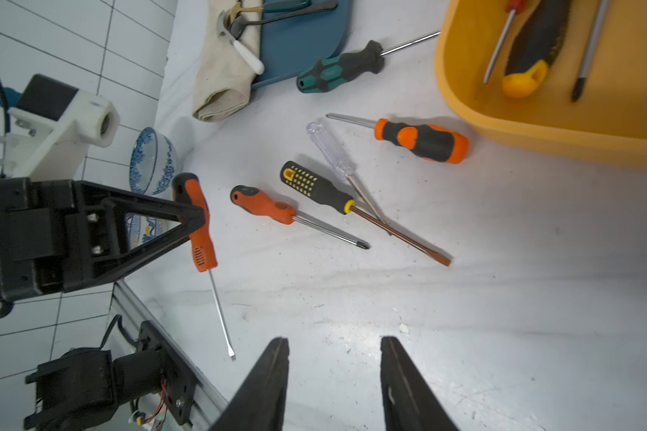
If a scanner read the photo column by column starting from the right, which would it reach first: the loose screwdrivers @ x=322, y=190 or the tools @ x=535, y=43?
=> The tools
If I drag the tools @ x=535, y=43 straight away from the loose screwdrivers @ x=322, y=190, which way does it move in the image, left or right?
=> Right
In a top-to-bottom list of what's in the photo, would the loose screwdrivers @ x=322, y=190 be placed after the tools @ x=535, y=43?
=> Yes
